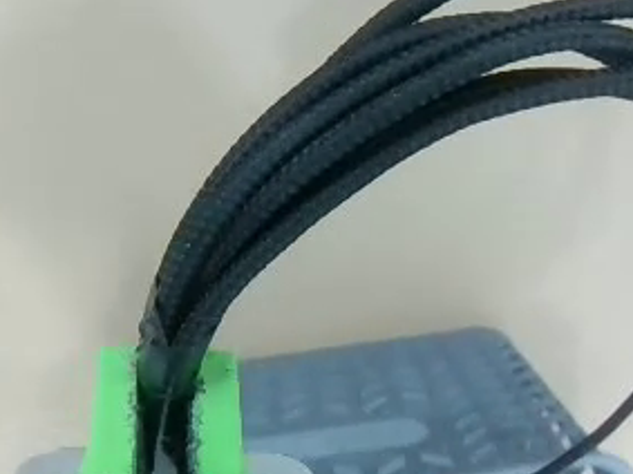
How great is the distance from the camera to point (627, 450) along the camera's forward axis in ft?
1.38

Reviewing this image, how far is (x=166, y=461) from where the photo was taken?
13.4cm

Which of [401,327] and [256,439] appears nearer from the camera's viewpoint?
[256,439]

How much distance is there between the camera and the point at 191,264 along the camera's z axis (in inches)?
4.87

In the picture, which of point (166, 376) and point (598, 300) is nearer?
point (166, 376)

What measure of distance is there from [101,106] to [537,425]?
0.22 meters

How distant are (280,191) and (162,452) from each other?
5.0 cm

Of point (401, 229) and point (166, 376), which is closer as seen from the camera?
point (166, 376)

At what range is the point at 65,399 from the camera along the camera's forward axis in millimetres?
387

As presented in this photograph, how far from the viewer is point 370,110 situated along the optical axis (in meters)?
0.12

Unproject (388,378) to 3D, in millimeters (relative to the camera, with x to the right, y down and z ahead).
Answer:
(31, 62, 354)

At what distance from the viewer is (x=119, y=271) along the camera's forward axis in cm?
36.6

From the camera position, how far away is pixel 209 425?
0.12m

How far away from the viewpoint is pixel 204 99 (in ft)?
1.12

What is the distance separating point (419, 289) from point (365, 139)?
0.27 meters

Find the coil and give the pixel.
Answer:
[600,1]

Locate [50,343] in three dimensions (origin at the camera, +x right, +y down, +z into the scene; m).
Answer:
(-0.128, 0.052, 0.376)

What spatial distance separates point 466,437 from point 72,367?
194 mm
